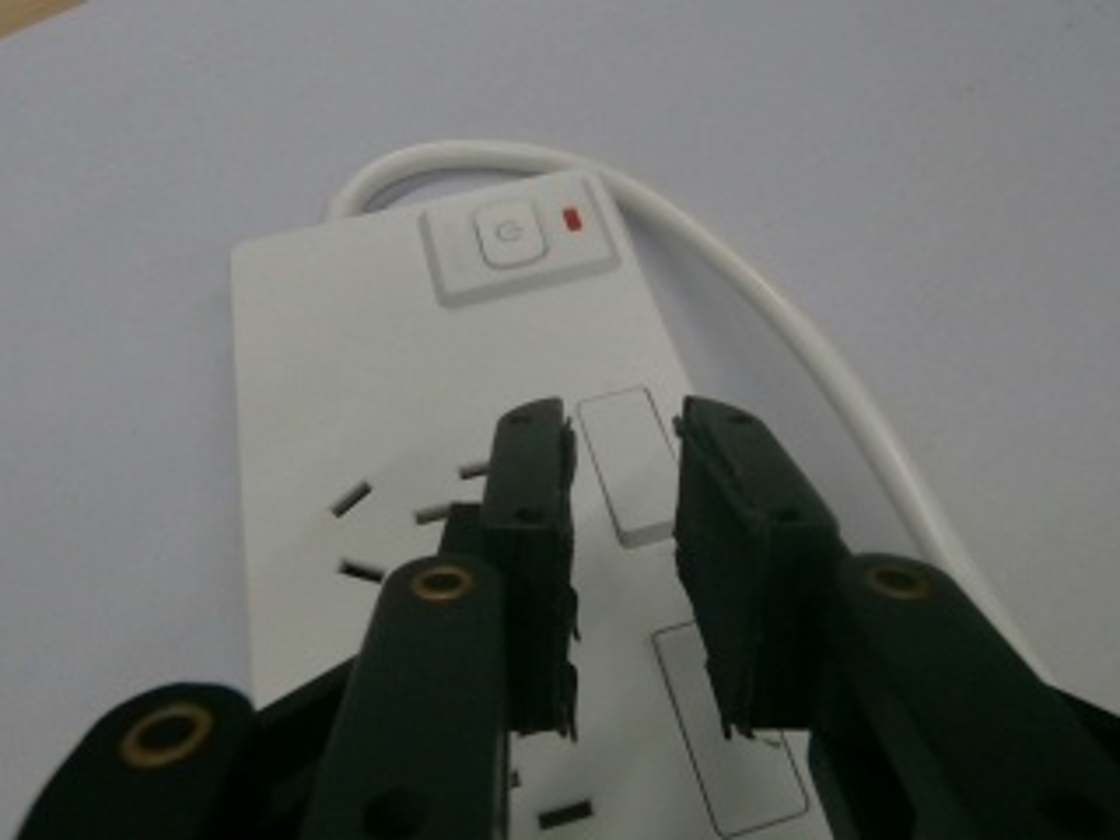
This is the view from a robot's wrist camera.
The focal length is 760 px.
required jaw opening for the power button	1.3 centimetres
the power button camera depth	16.0 centimetres
viewer distance to the white power strip	15.5 centimetres
the white power strip at column 456, row 306 / the power button at column 512, row 246 distance	1.8 centimetres
